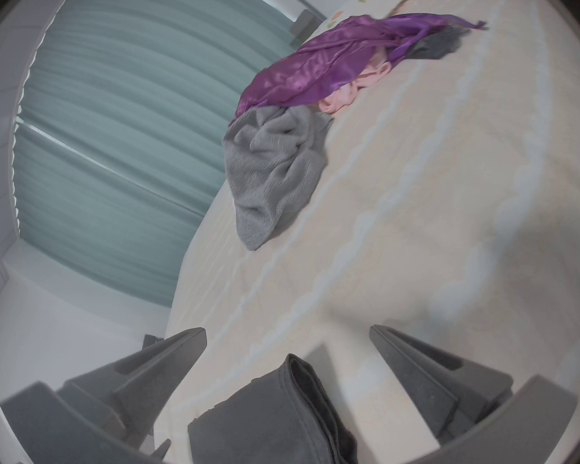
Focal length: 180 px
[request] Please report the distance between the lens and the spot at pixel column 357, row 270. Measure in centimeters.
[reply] 12.3
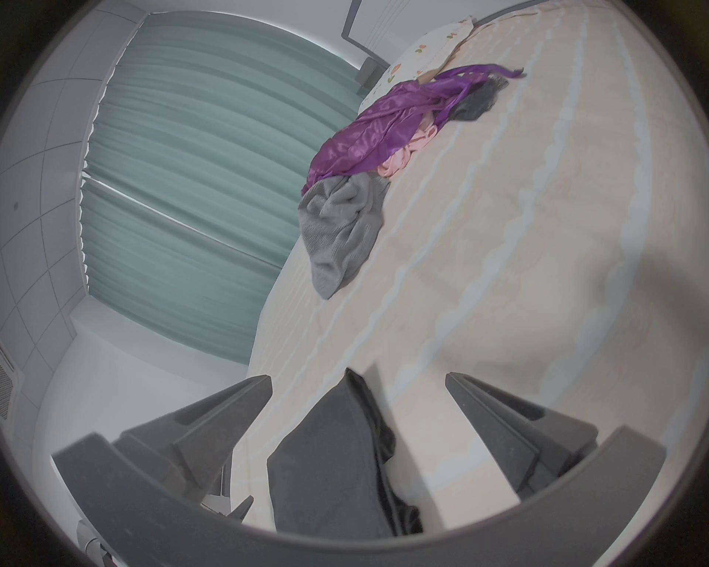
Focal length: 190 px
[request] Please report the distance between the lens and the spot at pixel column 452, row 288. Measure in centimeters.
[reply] 14.0
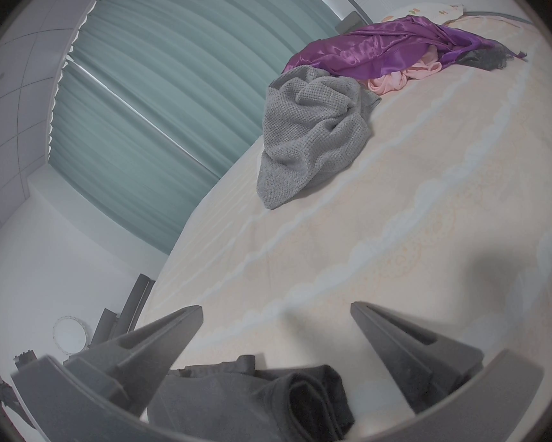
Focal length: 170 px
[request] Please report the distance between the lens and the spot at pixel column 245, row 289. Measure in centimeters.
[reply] 17.0
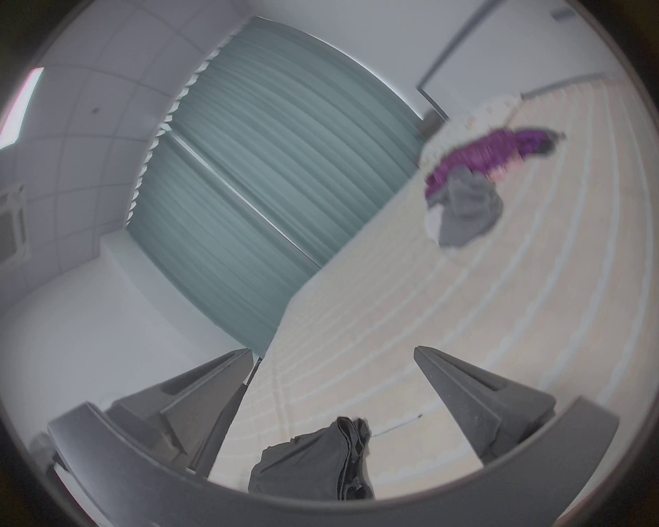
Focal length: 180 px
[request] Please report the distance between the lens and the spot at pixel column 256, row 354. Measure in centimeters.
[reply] 222.5
